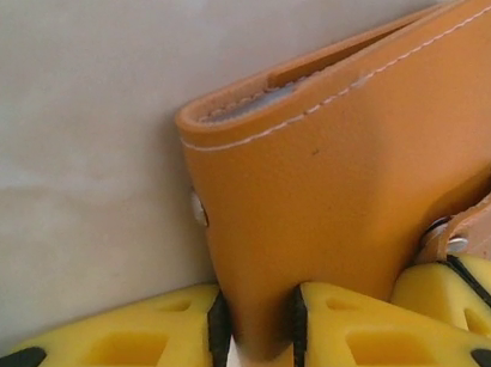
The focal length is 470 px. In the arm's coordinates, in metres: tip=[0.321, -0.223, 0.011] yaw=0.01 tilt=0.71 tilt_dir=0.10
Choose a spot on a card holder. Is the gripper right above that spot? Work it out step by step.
Card holder: at (357, 184)
Where the gripper would land: (257, 299)
Gap right in the image ≈ 0.012 m
Gap up in the image ≈ 0.026 m
Image right, in the arm's axes = (cos(yaw), sin(yaw)) = (cos(0.01), sin(0.01)) = (1.000, 0.010)
Image up, in the arm's axes = (-sin(yaw), cos(yaw)) = (-0.010, 1.000)
Move = gap right · image right + gap up · image up = 0.012 · (1.000, 0.010) + 0.026 · (-0.010, 1.000) = (0.012, 0.026) m
Target = tip + move = (0.321, -0.223) + (0.012, 0.026) = (0.333, -0.197) m
Length of the move = √(0.012² + 0.026²) = 0.029 m
Lined up (within 0.02 m)? 0.029 ≥ 0.02, so no
